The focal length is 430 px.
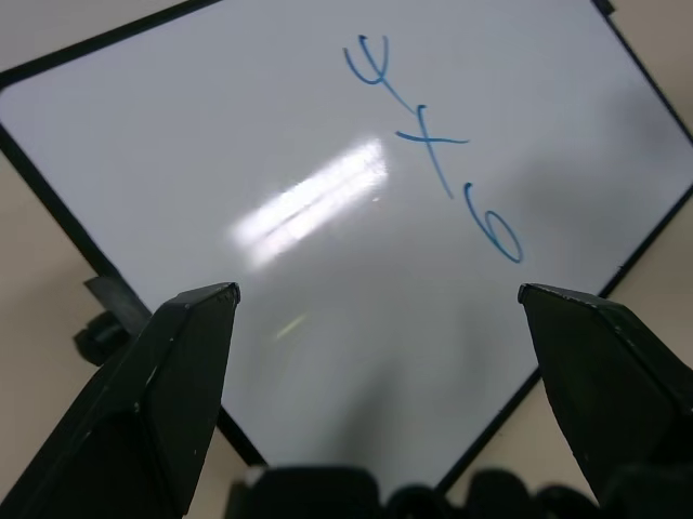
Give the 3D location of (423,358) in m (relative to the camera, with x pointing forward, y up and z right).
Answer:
(0.161, -0.036, 0.029)

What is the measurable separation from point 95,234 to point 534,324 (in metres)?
0.13

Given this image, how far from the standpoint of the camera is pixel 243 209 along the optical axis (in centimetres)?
15.1

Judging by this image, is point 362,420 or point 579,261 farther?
point 579,261

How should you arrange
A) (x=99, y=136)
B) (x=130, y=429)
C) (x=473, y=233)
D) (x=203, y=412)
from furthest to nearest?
(x=473, y=233), (x=99, y=136), (x=203, y=412), (x=130, y=429)

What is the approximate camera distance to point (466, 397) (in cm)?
16.3

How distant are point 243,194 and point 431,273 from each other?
0.256 ft

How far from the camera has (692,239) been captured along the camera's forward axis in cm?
21.5

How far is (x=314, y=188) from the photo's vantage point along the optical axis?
16.1 centimetres

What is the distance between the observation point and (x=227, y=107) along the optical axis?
0.514 feet

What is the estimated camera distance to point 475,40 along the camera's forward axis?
0.665 feet

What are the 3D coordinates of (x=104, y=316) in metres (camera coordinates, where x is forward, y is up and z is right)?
(0.130, -0.017, -0.074)

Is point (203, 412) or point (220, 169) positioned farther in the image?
point (220, 169)

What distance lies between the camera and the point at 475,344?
0.555 feet

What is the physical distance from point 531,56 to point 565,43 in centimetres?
2.9

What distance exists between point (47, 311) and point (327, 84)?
0.13 m

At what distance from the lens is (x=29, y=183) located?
132 millimetres

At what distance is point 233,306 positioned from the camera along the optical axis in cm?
10.4

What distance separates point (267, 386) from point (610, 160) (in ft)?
0.66

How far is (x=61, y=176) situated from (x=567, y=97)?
226mm

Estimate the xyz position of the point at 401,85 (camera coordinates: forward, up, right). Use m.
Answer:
(0.183, 0.076, 0.024)

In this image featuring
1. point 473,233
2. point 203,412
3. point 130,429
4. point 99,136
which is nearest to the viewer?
point 130,429

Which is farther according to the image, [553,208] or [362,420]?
[553,208]
